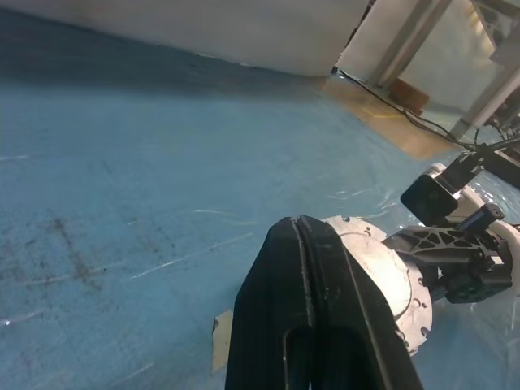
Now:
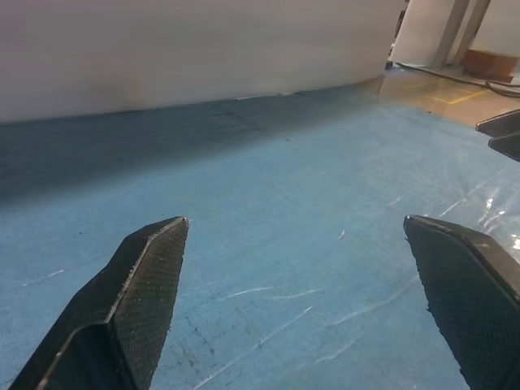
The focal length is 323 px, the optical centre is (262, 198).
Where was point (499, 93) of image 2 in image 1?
[410, 121]
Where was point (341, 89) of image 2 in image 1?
[291, 77]
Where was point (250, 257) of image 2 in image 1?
[206, 187]
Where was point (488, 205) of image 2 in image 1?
[386, 197]
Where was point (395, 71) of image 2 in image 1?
[337, 77]
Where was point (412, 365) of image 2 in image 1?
hidden
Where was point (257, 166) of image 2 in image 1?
[215, 119]
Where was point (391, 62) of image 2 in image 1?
[336, 68]
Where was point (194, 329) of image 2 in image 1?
[158, 228]
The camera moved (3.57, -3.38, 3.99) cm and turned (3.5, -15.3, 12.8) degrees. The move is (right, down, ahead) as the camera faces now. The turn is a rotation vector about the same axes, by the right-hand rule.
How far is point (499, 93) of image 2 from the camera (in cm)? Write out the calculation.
Match in image 1: (410, 121)
Lens distortion: small
Corrected for the turn = (410, 121) rotated by (-3.5, 15.3, -12.8) degrees = (504, 84)
Disparity in y = 84 - 93 = -9 px, too small to triangulate
Depth by eye ~ 79.8 cm
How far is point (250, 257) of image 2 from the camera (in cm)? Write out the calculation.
Match in image 1: (206, 187)
Lens distortion: small
Corrected for the turn = (206, 187) rotated by (-3.5, 15.3, -12.8) degrees = (293, 210)
Disparity in y = 210 - 257 = -47 px
Pixels from centre = 210 - 198 = 12 px
Depth = (focal length * move down - pixels from centre * move ahead) / disparity = (323 * (-3.38) - 12 * 3.99) / (-47) = (-1091.74 - 47.88) / (-47) = -1139.62 / (-47) = 24.2 cm
